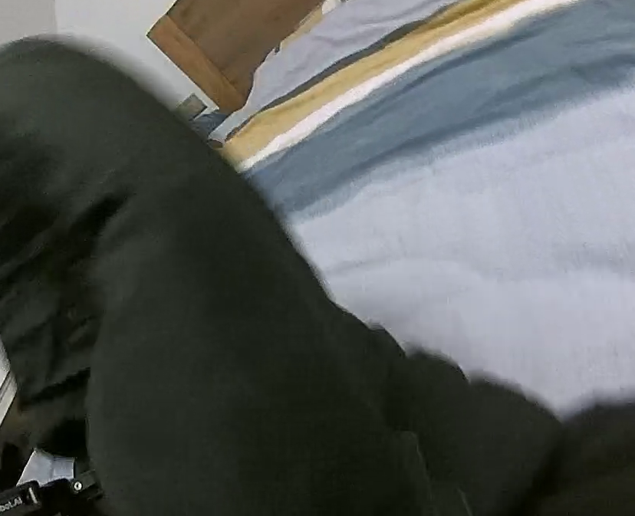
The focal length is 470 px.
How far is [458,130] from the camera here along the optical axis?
47.7 centimetres

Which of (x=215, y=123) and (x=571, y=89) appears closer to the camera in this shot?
(x=571, y=89)

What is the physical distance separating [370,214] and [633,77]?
298 millimetres

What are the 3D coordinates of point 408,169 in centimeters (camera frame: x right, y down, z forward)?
(9.5, -9.5, 49.1)

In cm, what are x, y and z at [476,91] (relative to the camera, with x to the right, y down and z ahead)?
(18.4, -20.3, 51.7)

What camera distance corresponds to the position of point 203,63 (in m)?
1.496

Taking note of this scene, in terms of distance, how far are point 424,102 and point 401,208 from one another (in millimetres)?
227

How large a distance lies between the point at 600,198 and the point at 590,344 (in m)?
0.119

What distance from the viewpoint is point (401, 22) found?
0.882 metres

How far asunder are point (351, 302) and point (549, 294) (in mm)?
177

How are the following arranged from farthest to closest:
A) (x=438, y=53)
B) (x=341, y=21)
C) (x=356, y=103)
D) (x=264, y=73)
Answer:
(x=264, y=73)
(x=341, y=21)
(x=356, y=103)
(x=438, y=53)

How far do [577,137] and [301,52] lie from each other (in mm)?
890

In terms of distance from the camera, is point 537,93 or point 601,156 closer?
point 601,156

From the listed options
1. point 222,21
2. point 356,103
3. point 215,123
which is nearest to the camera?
point 356,103

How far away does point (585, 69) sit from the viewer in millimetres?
397

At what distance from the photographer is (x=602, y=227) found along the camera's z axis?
0.262 metres

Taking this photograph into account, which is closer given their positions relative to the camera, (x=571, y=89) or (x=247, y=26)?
(x=571, y=89)

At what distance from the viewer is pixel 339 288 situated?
42.5 cm

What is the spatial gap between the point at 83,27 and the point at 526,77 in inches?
68.47

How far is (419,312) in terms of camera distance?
1.085 feet

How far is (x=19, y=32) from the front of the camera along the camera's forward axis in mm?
1408

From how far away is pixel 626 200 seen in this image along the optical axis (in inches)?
10.22

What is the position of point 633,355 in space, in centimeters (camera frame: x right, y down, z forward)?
(15.6, 4.4, 19.3)
